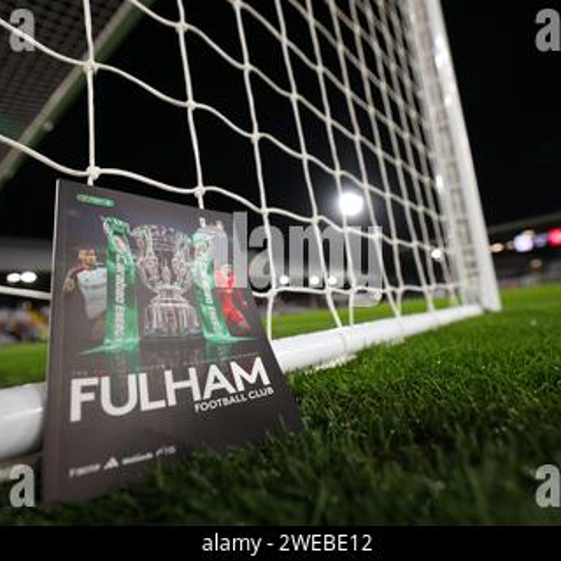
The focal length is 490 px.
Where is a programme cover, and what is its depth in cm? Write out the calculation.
Pixel: (151, 342)
Opposite edges: (144, 198), (151, 465)
Size in pixels = √((151 − 144)² + (465 − 198)²) = 267 px
Real size ≈ 22.5 cm
Distance = focal length × real size ÷ size in pixels = 490 × 22.5 ÷ 267 = 41.3 cm
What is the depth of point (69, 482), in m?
0.325
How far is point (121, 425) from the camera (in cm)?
36.1
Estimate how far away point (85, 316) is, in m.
0.388
